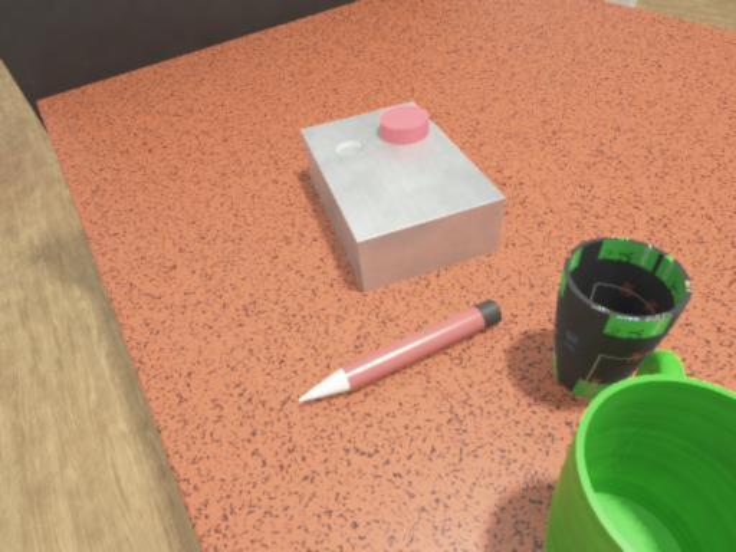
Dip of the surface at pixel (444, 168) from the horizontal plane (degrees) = 0
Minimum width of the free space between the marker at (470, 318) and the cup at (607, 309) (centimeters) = 4
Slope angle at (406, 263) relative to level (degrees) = 90
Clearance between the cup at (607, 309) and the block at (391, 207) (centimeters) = 10
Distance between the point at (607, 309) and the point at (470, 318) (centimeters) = 11
